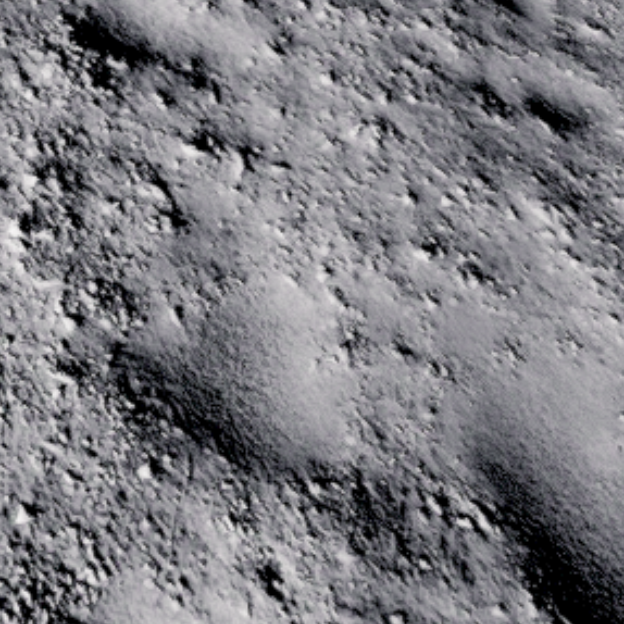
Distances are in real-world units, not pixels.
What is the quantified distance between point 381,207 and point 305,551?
182 cm

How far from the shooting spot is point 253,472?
3038mm

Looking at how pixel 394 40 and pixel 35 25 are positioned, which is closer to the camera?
pixel 35 25

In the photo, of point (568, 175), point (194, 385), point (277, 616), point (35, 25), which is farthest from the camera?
point (568, 175)

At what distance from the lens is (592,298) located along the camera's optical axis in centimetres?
407

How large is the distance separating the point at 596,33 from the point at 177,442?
4.26 metres

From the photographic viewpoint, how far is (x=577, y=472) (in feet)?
11.7

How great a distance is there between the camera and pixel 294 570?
293 cm

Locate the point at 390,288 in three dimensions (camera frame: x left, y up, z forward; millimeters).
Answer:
(-360, 141, 3660)

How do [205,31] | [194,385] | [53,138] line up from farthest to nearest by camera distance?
[205,31], [53,138], [194,385]

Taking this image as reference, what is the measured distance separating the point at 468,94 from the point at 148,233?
2.34 meters

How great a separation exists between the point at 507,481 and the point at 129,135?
2471 millimetres

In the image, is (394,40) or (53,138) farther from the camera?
(394,40)

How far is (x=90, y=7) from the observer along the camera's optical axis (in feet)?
12.7

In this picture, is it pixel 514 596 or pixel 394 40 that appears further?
pixel 394 40

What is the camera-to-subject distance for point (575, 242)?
4.23m

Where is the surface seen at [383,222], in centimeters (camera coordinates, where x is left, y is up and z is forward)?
(-35, 50, 384)

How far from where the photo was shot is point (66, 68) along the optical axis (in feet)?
11.9

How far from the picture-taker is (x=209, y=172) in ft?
11.9

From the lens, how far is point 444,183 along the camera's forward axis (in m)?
4.11

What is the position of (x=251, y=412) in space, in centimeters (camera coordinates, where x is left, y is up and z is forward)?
(29, -43, 314)

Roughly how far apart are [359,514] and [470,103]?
267 centimetres

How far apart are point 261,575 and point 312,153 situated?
218cm
